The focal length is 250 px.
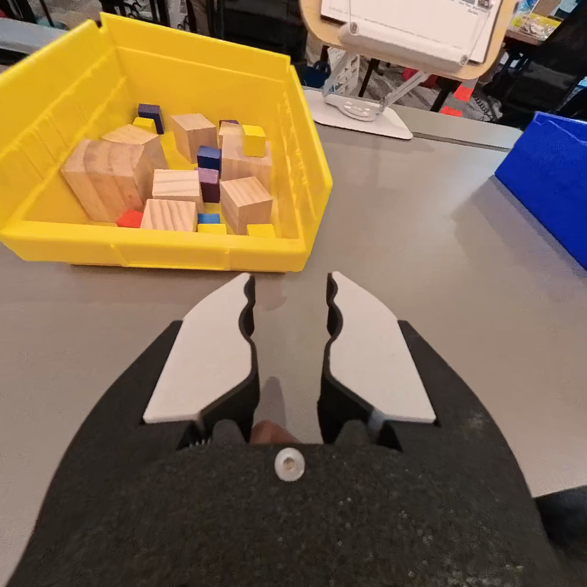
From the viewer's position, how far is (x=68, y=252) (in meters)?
0.170

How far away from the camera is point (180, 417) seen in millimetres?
61

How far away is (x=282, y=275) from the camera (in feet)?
0.796

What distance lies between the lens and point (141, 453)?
54mm

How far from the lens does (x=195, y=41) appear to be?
293 mm

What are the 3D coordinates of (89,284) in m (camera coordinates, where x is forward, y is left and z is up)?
(0.198, 0.164, 0.007)

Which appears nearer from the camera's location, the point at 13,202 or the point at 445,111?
the point at 13,202

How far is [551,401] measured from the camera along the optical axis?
219 millimetres

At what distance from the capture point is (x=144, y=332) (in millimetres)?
185

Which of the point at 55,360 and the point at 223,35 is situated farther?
the point at 223,35

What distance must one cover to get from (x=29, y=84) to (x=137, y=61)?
18.0cm

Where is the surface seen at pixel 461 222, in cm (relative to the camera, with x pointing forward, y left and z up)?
(36.5, -25.0, 10.6)

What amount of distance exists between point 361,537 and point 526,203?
0.591 metres

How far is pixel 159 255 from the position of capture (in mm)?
181

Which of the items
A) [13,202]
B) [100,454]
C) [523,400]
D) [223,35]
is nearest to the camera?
[100,454]

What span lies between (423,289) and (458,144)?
0.491 meters

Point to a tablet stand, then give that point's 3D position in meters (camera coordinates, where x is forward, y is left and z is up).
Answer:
(359, 120), at (0.503, -0.134, 0.353)

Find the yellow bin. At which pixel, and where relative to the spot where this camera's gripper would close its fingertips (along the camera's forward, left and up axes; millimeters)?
[159, 251], offset (35, 96, 21)

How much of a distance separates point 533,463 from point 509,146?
73.4 cm
